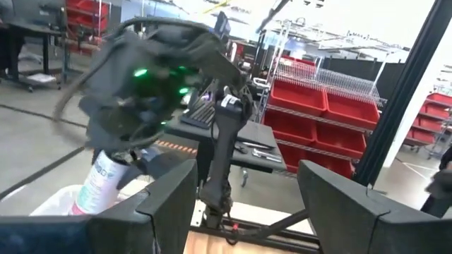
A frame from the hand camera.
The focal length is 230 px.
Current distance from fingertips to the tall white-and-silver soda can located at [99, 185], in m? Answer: 0.327
